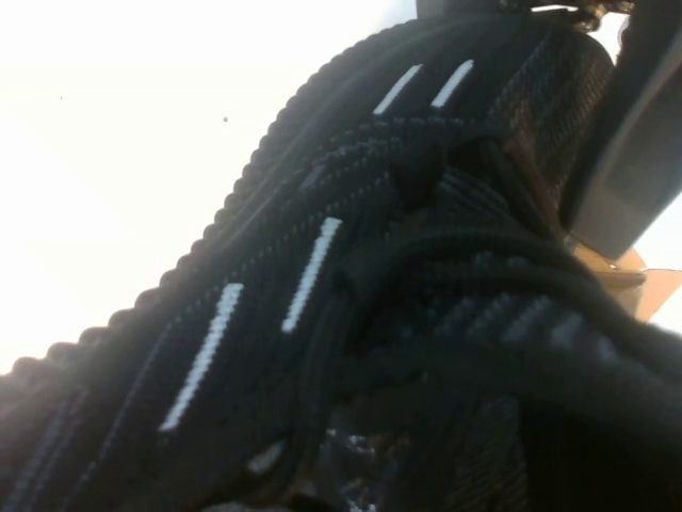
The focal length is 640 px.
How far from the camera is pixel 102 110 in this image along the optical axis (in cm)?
33.2

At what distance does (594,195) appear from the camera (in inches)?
6.49

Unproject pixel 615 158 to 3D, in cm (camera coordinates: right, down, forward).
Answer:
(7.0, -2.6, 15.9)

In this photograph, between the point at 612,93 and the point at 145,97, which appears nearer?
the point at 612,93

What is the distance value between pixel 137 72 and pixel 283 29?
113 millimetres

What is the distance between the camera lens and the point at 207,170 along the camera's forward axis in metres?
0.376

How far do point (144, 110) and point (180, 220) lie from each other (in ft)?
0.204

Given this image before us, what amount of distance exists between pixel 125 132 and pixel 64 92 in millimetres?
35

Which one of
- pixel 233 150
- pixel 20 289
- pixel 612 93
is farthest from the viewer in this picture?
pixel 233 150

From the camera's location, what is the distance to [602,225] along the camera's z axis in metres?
0.170

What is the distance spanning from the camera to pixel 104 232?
1.093 feet

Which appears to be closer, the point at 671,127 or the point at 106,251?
the point at 671,127

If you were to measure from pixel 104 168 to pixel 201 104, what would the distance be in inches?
2.85

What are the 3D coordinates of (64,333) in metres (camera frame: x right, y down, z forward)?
(-0.132, 0.035, 0.319)

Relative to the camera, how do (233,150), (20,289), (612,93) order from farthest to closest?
(233,150), (20,289), (612,93)

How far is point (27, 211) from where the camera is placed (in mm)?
306

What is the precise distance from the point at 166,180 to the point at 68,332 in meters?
0.096

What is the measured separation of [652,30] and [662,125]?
0.023 m

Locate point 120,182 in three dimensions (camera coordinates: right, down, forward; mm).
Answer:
(-111, -42, 339)

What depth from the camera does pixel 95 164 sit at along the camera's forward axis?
0.329 meters

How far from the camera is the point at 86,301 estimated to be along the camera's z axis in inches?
12.86

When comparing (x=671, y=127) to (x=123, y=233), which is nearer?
(x=671, y=127)

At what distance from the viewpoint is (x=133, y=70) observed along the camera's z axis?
0.343 m
